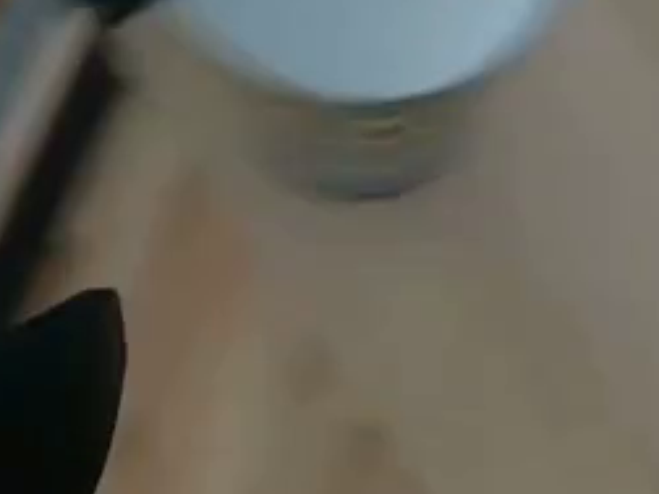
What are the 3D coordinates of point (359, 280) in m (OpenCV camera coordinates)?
(0.008, 0.009, 0.221)

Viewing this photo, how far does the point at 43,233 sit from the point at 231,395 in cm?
10.6

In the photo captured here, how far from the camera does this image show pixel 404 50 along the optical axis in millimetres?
126

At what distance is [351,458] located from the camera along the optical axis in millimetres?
356

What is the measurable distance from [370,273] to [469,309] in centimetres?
2.7

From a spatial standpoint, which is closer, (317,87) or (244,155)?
(317,87)

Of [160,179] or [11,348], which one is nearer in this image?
[11,348]

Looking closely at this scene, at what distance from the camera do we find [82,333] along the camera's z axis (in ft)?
0.308

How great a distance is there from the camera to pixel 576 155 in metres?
0.223

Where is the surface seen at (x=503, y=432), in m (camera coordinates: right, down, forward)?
(0.044, 0.047, 0.216)

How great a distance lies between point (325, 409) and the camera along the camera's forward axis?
35.9cm

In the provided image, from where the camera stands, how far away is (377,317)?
220 millimetres

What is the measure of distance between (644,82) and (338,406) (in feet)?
0.631

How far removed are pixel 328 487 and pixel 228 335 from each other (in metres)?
0.075

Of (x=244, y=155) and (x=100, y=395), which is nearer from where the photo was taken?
(x=100, y=395)

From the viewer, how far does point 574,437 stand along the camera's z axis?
21.6 centimetres

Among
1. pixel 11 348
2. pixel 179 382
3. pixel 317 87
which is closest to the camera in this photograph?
pixel 11 348

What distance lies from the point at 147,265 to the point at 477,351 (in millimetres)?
188

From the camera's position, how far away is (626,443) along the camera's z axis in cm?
21.5

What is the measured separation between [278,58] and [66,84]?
0.262 meters

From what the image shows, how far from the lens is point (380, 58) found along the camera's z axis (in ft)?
0.412

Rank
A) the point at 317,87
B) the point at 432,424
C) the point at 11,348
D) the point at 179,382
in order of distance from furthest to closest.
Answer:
1. the point at 179,382
2. the point at 432,424
3. the point at 317,87
4. the point at 11,348

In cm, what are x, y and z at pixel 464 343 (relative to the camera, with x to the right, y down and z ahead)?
(3.5, 2.5, 21.9)
